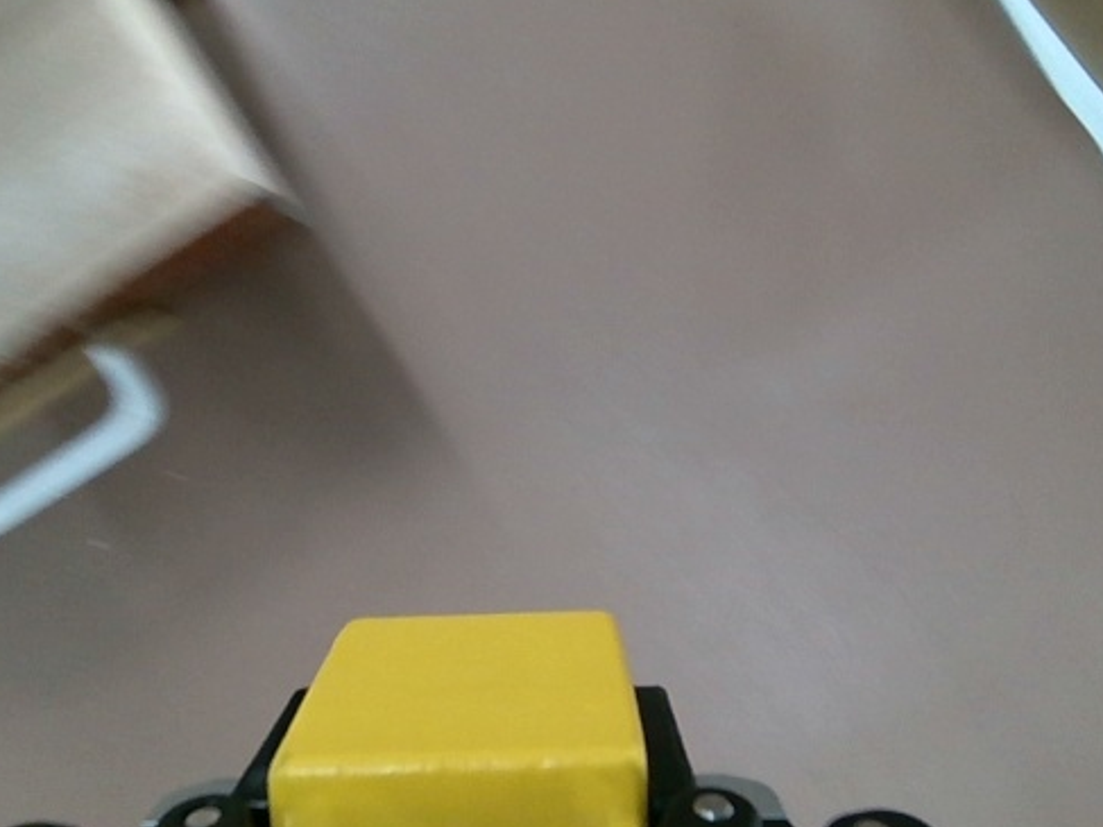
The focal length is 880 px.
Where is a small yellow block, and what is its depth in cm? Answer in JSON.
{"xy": [458, 773], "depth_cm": 11.1}
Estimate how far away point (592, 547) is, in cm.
46.5
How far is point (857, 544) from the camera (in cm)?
47.1
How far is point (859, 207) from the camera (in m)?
0.460
